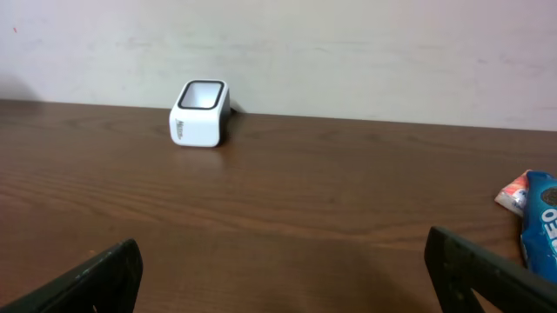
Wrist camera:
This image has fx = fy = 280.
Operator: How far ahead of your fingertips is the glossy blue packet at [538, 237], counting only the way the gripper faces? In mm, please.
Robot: 157
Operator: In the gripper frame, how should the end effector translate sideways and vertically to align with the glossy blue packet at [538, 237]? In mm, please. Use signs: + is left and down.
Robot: -269, 126
